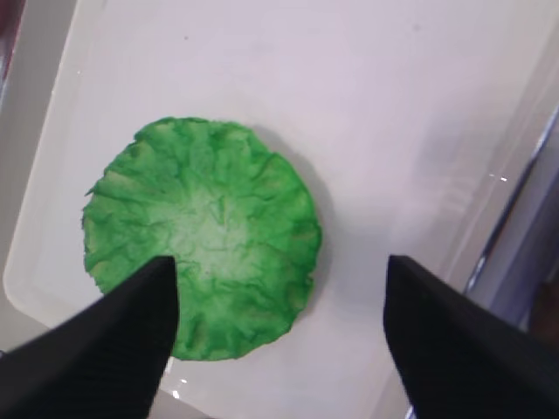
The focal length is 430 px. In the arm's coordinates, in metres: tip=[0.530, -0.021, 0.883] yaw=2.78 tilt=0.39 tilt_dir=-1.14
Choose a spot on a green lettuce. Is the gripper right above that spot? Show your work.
Green lettuce: pixel (196, 192)
Spot straight below the gripper: (332, 227)
Error right in the image ≈ -0.064 m
Error up in the image ≈ 0.016 m
Image right, in the arm's axes = (cos(yaw), sin(yaw)) = (cos(2.78), sin(2.78)) = (-0.935, 0.354)
Image up, in the arm's axes = (-sin(yaw), cos(yaw)) = (-0.354, -0.935)
Move = error right · image right + error up · image up = -0.064 · (-0.935, 0.354) + 0.016 · (-0.354, -0.935) = (0.054, -0.038) m
Target = tip + move = (0.530, -0.021) + (0.054, -0.038) = (0.584, -0.059) m
Length of the move = √(0.054² + (-0.038)²) = 0.066 m
Lined up (within 0.02 m)? 0.066 ≥ 0.02, so no
